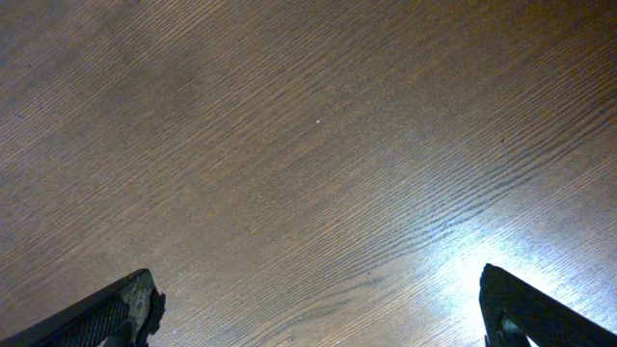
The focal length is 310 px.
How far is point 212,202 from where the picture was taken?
0.274 m

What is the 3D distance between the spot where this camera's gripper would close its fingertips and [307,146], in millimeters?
184

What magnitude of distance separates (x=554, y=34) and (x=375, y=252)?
0.240 m

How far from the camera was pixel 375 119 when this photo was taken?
10.55 inches

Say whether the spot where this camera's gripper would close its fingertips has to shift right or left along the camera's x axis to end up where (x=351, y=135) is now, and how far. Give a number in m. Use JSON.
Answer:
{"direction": "right", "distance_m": 0.039}

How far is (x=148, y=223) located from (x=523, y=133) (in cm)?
33.6

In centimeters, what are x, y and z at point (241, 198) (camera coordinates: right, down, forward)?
(-5.6, 2.3, 27.3)

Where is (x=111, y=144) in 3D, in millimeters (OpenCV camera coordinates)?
(-168, -24, 269)

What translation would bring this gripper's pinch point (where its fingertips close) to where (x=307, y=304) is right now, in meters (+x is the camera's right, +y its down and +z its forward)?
(0.001, 0.084, 0.187)

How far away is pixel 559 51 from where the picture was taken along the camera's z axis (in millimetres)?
263

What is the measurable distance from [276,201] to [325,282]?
85 mm

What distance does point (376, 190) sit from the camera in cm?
27.3

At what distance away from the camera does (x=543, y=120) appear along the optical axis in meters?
0.268

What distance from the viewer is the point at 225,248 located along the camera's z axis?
277 mm

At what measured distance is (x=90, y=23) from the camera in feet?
0.855

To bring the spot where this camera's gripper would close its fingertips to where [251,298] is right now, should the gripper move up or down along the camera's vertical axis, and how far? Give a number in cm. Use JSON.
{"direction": "down", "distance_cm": 7.9}

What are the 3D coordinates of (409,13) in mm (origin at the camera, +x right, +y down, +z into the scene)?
(87, -133, 261)

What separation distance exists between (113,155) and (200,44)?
0.399ft

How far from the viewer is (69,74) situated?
264 mm

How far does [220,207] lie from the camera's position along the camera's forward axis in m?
0.274

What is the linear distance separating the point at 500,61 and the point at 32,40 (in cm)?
39.7

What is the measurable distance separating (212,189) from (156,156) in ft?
0.183
